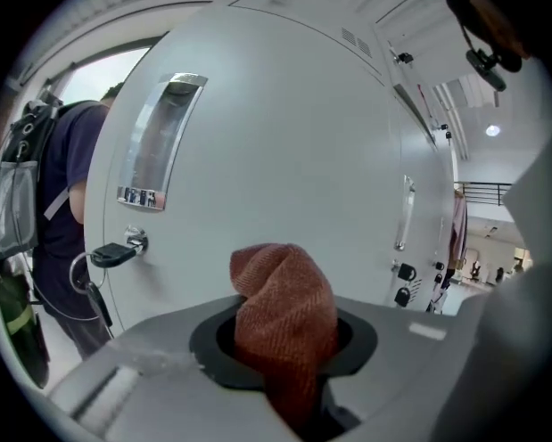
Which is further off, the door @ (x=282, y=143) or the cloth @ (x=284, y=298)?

The door

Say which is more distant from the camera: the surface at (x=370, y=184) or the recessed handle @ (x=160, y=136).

The surface at (x=370, y=184)

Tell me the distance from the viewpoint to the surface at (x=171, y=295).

About 7.9 cm

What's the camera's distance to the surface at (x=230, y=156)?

About 7.7 cm

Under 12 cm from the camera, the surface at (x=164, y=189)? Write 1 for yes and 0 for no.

1

